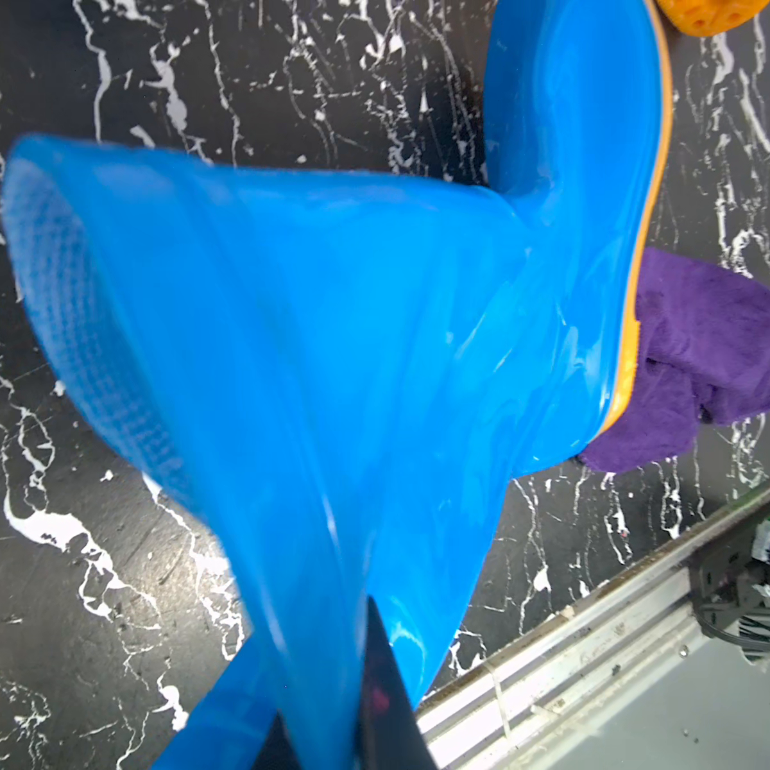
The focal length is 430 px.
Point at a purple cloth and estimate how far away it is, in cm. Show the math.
Location: (720, 325)
Opposite edges: (672, 456), (729, 271)
Size in pixels = sqrt((729 - 672)^2 + (456 - 271)^2) = 194 px
Physical size: about 13.2 cm
Depth = focal length * physical size / size in pixels = 430 * 13.2 / 194 = 29.3 cm
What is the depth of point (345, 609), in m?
0.086
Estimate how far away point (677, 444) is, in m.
0.307
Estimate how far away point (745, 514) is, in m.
0.388
